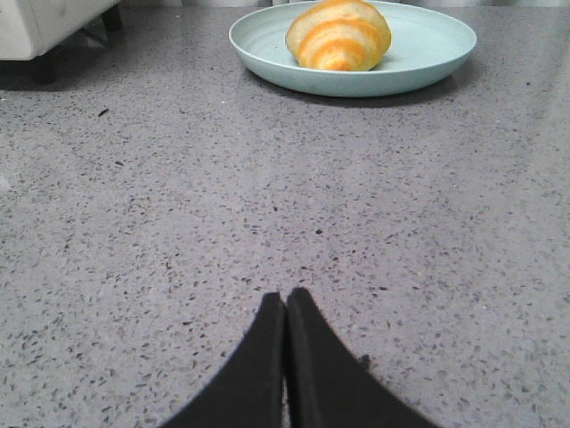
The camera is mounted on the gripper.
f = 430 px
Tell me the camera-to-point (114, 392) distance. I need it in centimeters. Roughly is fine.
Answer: ~15 cm
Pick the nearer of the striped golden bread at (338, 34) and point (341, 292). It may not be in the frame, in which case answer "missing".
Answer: point (341, 292)
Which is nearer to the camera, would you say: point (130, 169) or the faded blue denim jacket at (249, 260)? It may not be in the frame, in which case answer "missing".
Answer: missing
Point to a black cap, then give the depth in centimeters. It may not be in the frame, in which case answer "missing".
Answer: missing
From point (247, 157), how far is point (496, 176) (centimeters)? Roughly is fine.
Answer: ~14 cm
